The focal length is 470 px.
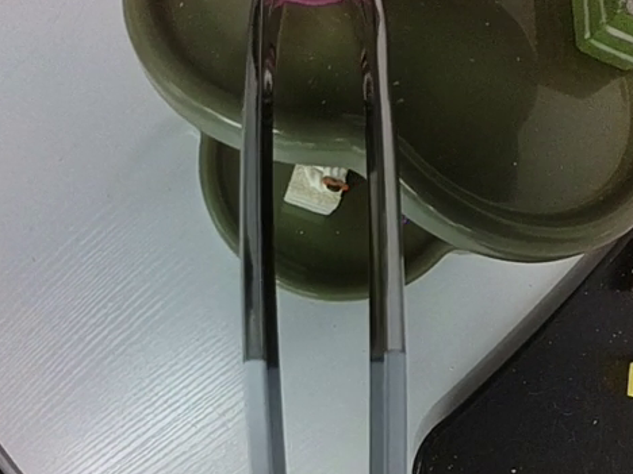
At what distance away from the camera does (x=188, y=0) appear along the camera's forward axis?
14.6 cm

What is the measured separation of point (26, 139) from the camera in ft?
0.857

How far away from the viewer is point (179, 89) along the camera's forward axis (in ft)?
0.436

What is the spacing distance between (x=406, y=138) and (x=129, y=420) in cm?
23.0

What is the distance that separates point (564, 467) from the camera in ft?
0.917

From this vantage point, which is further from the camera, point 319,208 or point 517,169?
point 319,208

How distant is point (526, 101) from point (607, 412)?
27.0 centimetres

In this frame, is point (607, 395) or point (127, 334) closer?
point (127, 334)

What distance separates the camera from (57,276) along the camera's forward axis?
25.7cm

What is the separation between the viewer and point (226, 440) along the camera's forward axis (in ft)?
0.849

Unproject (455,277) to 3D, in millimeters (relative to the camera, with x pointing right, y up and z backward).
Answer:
(87, -25, -283)

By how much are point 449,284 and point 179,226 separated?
169 mm

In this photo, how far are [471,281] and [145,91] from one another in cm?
24.0

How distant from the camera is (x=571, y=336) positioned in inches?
11.35

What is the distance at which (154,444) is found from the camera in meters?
0.254

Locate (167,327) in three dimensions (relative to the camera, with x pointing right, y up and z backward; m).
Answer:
(-0.089, -0.053, -0.262)

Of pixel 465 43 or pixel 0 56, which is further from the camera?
pixel 0 56

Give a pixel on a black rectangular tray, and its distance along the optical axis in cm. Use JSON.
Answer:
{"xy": [561, 457], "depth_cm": 28.0}
